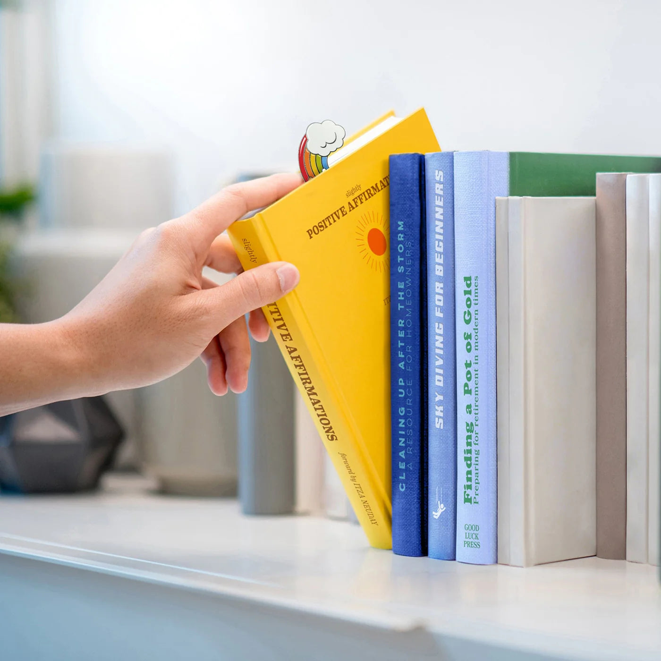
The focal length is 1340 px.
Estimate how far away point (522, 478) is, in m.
0.75
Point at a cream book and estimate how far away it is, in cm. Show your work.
Position in the image: (546, 379)
Edge pixels: (546, 199), (546, 562)
Size in the image = 562 − 199 = 363 px
Physical size ≈ 20.5 cm
Distance = focal length × physical size ÷ size in the image = 1340 × 20.5 ÷ 363 = 75.7 cm
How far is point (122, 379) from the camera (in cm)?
76.5
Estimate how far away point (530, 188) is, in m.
0.77
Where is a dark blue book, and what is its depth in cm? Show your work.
Position in the image: (441, 356)
Edge pixels: (437, 155), (441, 558)
Size in the image = √((441 − 437)² + (558 − 155)²) = 403 px
Physical size ≈ 23.1 cm
Distance = focal length × physical size ÷ size in the image = 1340 × 23.1 ÷ 403 = 76.8 cm
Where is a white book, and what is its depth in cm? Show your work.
Position in the image: (637, 368)
Edge pixels: (637, 174), (637, 560)
Size in the image = 560 − 174 = 386 px
Physical size ≈ 21.9 cm
Distance = focal length × physical size ÷ size in the image = 1340 × 21.9 ÷ 386 = 76.0 cm
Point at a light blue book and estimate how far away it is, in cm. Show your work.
Position in the image: (477, 350)
Edge pixels: (474, 561), (477, 151)
Size in the image = √((477 − 474)² + (561 − 151)²) = 410 px
Physical size ≈ 23.1 cm
Distance = focal length × physical size ÷ size in the image = 1340 × 23.1 ÷ 410 = 75.5 cm
